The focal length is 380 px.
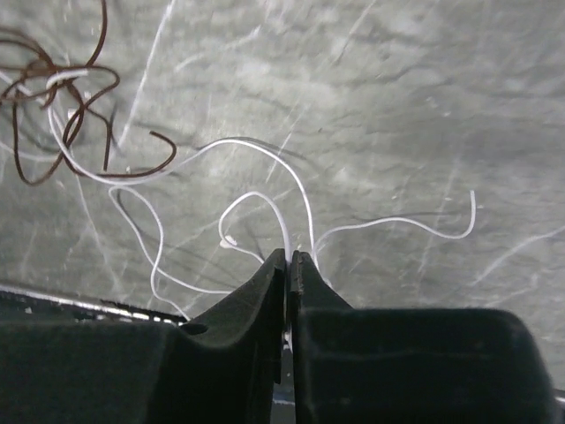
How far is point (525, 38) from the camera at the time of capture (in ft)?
0.512

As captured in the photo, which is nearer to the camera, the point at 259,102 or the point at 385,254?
the point at 259,102

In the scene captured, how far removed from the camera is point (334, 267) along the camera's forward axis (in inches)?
9.20

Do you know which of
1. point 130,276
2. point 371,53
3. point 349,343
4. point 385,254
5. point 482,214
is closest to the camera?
point 349,343

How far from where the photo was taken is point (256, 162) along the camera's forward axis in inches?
8.08

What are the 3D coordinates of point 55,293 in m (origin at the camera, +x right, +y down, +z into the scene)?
(-0.162, 0.058, 0.282)

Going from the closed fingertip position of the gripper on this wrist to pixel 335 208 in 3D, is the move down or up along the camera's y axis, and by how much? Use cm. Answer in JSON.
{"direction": "up", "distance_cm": 2.0}

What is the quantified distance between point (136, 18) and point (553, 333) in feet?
0.985

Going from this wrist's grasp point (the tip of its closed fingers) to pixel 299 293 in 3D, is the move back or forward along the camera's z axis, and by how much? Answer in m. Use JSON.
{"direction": "back", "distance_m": 0.052}

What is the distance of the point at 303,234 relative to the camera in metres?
0.225

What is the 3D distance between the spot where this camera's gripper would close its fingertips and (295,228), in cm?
7.5

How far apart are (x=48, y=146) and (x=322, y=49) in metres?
0.159

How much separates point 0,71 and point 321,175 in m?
0.171

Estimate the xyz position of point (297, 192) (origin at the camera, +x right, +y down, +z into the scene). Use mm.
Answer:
(9, -11, 211)

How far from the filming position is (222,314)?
0.085 meters

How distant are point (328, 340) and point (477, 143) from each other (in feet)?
0.595

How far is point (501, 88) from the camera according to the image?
168 millimetres

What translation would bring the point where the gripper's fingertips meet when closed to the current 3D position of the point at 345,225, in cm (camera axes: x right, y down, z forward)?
(3.3, -1.0, 6.8)

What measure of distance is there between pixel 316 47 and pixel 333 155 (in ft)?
0.174

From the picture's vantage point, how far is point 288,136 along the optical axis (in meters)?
0.195

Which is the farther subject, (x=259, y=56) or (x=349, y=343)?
(x=259, y=56)

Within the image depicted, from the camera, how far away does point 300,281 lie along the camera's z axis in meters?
0.107

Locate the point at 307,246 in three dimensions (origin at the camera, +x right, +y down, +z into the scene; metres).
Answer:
(0.015, 0.020, 0.229)

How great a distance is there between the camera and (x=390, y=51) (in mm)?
167

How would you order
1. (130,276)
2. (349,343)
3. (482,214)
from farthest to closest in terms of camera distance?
(130,276) > (482,214) > (349,343)

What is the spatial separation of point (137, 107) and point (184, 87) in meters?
0.028

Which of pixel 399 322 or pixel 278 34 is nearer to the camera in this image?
pixel 399 322
